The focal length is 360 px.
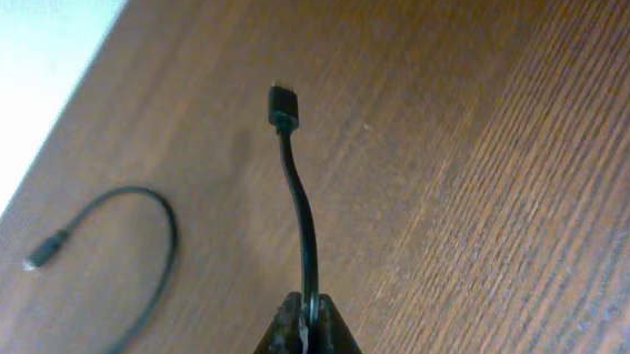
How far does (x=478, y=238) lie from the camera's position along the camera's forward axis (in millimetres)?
162

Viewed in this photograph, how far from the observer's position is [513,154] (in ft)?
0.544

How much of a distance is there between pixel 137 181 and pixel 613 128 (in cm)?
27.9

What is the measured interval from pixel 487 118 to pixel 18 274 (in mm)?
356

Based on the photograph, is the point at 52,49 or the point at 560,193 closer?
the point at 560,193

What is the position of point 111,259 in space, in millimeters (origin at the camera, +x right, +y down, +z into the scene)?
(-141, 57, 248)

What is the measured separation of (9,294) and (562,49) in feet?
1.335

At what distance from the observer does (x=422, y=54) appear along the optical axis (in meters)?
0.198

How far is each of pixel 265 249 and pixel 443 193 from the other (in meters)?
0.100

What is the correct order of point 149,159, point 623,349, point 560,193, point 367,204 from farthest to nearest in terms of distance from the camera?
point 149,159, point 367,204, point 560,193, point 623,349

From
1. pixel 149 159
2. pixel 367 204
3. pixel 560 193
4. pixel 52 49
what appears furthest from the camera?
pixel 52 49

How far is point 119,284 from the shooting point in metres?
0.238

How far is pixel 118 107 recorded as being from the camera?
0.961 feet

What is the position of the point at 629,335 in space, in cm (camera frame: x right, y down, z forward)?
(11.6, 5.9, 13.3)

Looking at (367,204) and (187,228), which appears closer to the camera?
(367,204)

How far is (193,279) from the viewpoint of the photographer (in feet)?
0.710

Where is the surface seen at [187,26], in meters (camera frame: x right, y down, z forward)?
(-0.102, -0.121, 0.287)

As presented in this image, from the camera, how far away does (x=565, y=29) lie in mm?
173

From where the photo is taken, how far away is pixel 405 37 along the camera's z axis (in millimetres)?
206

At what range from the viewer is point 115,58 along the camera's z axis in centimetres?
31.5

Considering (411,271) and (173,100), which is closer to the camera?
(411,271)

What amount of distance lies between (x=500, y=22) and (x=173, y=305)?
0.795ft
